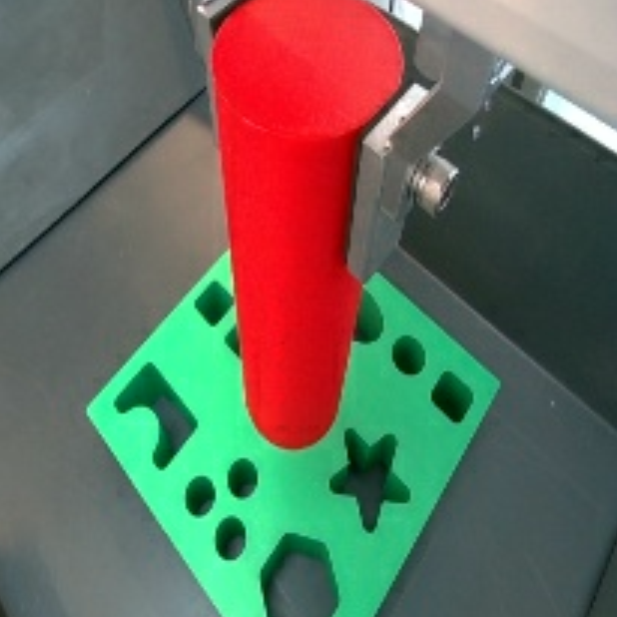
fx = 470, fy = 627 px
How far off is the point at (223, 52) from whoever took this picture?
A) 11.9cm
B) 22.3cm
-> A
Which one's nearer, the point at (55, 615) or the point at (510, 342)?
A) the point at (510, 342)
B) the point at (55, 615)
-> B
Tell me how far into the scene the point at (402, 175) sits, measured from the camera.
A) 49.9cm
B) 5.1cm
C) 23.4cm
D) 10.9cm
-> D
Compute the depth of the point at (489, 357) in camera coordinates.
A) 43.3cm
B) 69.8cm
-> A
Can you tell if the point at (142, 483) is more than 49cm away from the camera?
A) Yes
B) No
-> B
